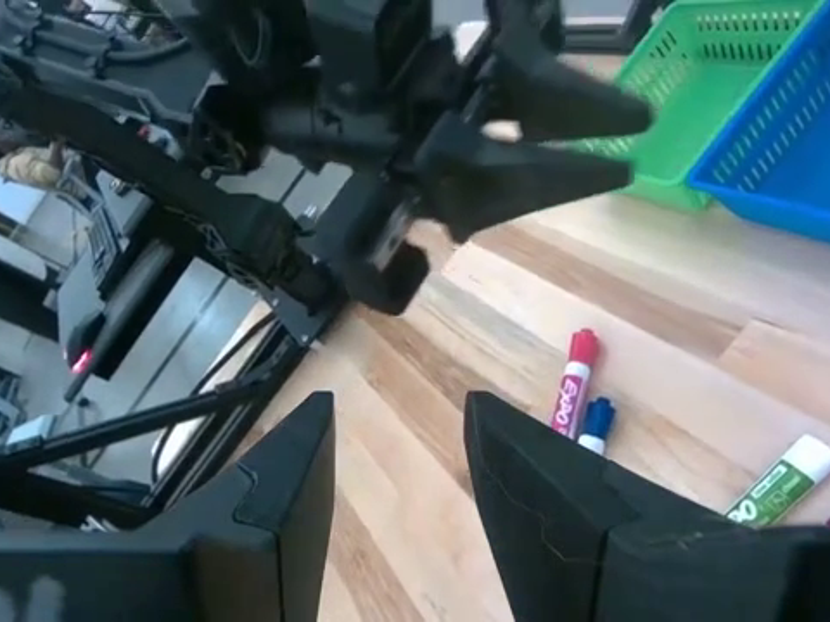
Q: Taking error as where the robot ended minus where it should be, in image x increasing rightward: if it should be at the green-capped marker seen at x=806, y=463 but ended at the pink marker seen at x=583, y=342, is the error positive or negative?
A: negative
Q: If someone at the camera is told to take the rightmost of the two, which do they pick, the green-capped marker seen at x=806, y=463 or the pink marker seen at x=583, y=342?
A: the green-capped marker
